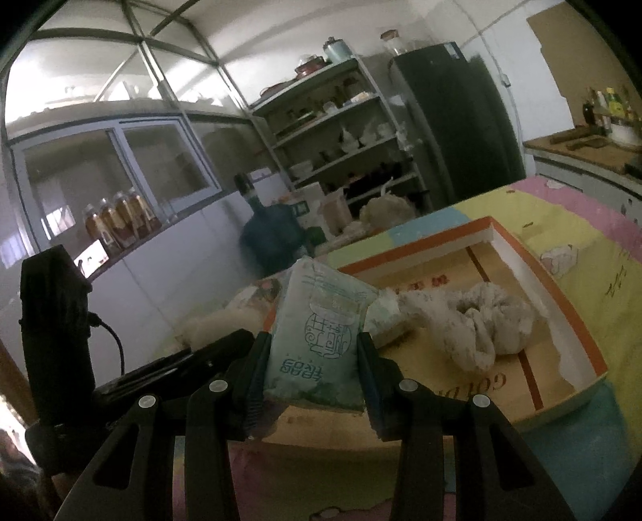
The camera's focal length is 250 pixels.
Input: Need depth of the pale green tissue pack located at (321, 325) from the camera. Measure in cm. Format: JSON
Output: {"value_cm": 11.3}
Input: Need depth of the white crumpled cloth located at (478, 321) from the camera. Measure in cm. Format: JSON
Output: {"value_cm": 13.4}
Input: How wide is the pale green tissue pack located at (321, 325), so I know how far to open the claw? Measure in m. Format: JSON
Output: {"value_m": 0.039}
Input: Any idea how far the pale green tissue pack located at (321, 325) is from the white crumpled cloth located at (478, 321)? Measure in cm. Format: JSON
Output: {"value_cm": 10.5}
